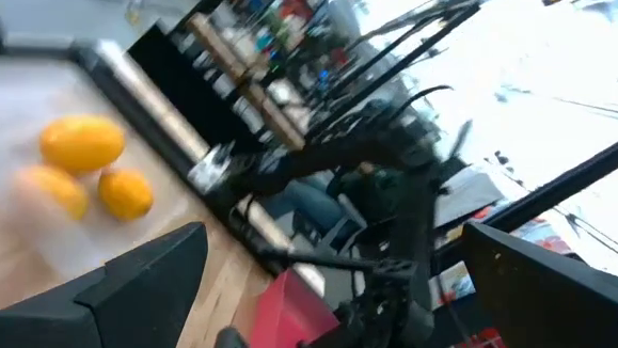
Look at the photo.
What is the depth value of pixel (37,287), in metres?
~0.339 metres.
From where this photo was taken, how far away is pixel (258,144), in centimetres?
~159.8 centimetres.
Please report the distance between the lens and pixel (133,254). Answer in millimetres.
~80 millimetres.
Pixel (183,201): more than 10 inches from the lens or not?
Yes.
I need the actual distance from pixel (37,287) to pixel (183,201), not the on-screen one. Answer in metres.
~0.299 metres.
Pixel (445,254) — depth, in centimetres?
~67.9 centimetres.
